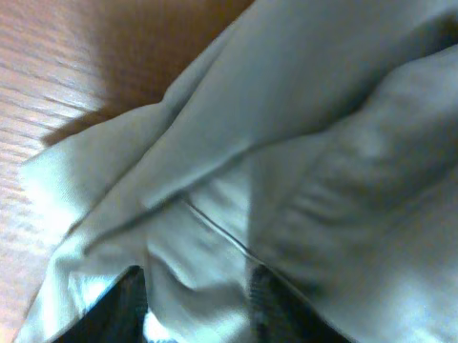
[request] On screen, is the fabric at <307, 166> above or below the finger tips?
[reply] above
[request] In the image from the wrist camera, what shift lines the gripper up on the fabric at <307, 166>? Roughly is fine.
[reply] 4 centimeters to the right, then 3 centimeters up
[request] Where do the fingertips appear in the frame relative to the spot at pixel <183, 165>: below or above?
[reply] below
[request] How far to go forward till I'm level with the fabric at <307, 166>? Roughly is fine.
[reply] 2 centimeters
